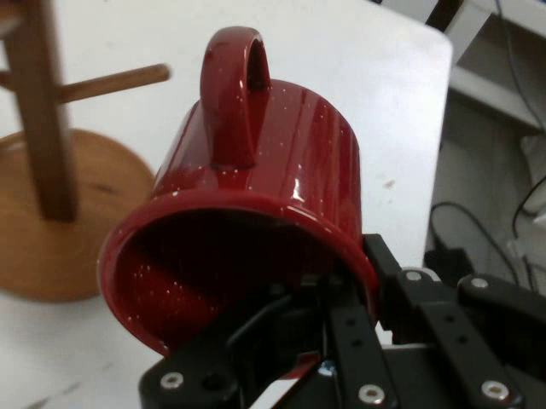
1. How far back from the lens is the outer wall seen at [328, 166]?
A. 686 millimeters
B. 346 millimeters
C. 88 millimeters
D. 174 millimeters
D
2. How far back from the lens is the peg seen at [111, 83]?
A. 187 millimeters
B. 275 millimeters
B
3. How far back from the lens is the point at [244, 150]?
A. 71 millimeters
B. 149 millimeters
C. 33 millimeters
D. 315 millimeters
B
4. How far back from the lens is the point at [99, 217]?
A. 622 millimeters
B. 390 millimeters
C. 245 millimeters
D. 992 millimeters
B
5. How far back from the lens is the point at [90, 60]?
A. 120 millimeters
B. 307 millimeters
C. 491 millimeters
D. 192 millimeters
C
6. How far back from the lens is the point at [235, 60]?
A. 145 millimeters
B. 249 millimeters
A
